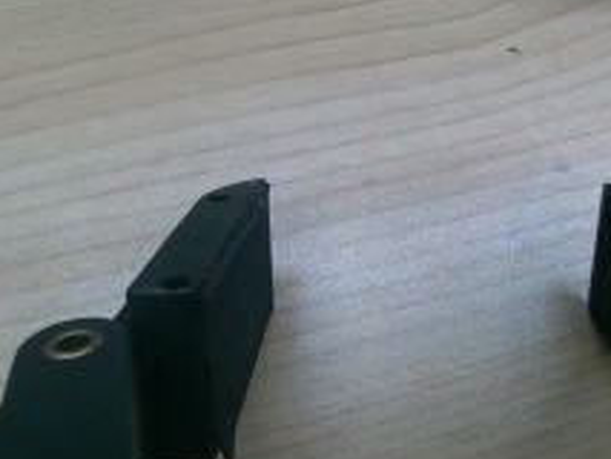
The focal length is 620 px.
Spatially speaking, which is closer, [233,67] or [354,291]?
[354,291]

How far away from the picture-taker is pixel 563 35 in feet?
0.431

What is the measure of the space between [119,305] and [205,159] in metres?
0.032

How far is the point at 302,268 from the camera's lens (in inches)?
4.39

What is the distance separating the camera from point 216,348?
7.1cm

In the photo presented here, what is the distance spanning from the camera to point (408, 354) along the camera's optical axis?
10.3 cm

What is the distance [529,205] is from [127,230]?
0.244 ft

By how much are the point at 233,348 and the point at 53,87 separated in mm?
86

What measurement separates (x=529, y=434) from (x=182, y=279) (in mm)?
60

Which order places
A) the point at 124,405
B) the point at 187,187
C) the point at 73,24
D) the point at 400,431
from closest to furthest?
the point at 124,405 → the point at 400,431 → the point at 187,187 → the point at 73,24

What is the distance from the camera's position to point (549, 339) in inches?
3.98

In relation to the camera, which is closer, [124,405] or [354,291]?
[124,405]

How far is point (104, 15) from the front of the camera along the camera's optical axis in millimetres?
144

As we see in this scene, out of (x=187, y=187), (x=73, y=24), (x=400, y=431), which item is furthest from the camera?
(x=73, y=24)

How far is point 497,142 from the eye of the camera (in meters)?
0.120

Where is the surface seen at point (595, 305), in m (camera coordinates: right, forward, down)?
(0.049, 0.101, 0.013)

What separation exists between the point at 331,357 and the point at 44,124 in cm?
7.6

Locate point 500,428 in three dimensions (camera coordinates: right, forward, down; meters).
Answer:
(0.030, 0.096, 0.031)

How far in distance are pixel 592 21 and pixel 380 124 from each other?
0.187 ft

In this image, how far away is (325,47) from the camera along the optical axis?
13.5cm

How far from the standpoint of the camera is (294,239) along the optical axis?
0.114 m

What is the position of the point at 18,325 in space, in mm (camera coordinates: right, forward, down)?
(-48, 111, 16)

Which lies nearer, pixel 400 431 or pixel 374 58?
pixel 400 431
